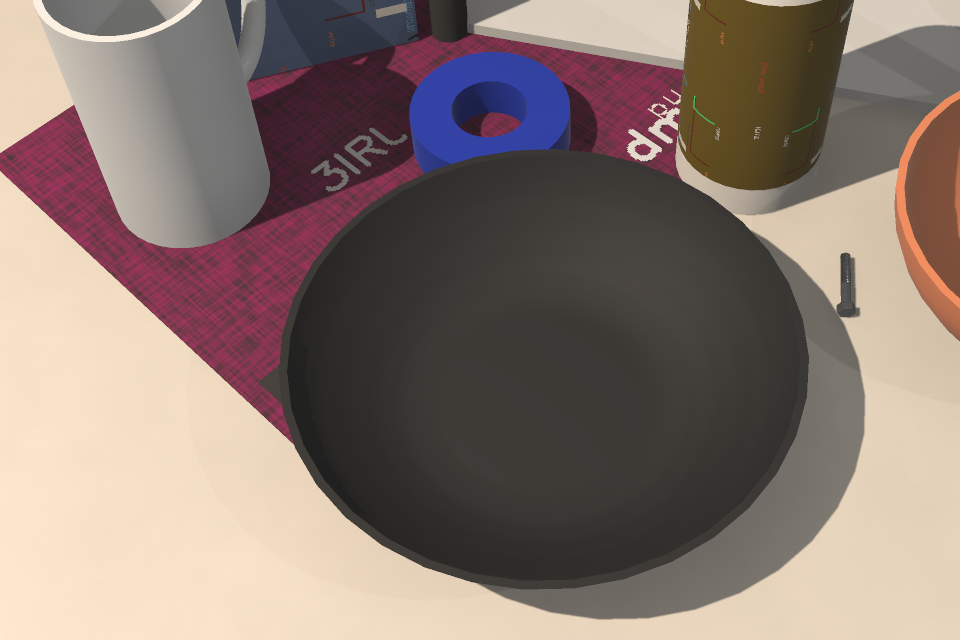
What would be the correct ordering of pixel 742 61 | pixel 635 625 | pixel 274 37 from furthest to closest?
1. pixel 274 37
2. pixel 742 61
3. pixel 635 625

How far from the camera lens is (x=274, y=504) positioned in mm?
510

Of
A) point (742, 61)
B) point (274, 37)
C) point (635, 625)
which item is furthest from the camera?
point (274, 37)

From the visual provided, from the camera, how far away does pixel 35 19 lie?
66.6 centimetres

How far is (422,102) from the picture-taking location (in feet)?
1.951

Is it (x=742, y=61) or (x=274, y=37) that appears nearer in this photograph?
(x=742, y=61)

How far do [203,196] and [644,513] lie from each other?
0.214 m

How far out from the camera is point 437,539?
476 millimetres

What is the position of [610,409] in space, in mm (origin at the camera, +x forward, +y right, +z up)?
(520, 48, -33)

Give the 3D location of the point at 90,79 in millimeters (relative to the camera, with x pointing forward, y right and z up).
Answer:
(505, -139, 86)

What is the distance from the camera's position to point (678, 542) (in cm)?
45.8

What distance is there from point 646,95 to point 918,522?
8.80 inches

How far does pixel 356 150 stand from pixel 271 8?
0.231ft

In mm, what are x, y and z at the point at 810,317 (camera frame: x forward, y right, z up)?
(545, 127, 1)

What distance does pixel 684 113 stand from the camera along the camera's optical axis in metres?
0.560

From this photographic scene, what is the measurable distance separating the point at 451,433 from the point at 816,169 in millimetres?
190

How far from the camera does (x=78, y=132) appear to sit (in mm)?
621

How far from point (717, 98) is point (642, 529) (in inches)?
6.52

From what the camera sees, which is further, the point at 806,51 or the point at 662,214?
the point at 662,214

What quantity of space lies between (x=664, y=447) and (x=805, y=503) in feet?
0.174

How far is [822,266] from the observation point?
559mm

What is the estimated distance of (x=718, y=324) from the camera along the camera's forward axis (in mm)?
525
